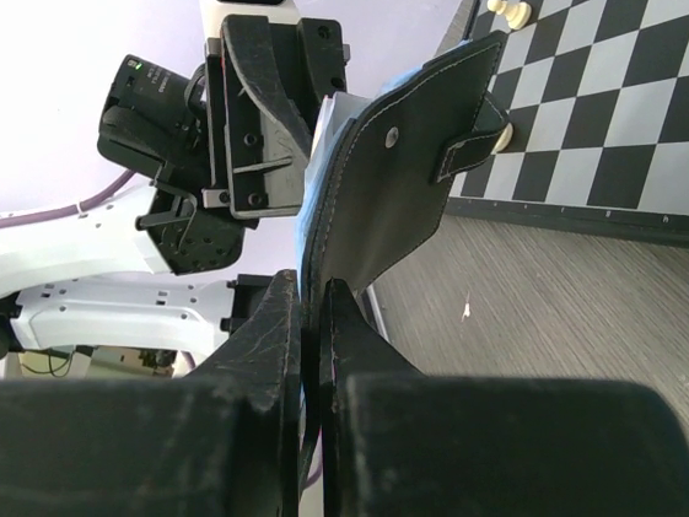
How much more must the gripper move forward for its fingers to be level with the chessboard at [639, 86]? That'd be 0.161 m.
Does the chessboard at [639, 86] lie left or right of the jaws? For the chessboard at [639, 86], it's right.
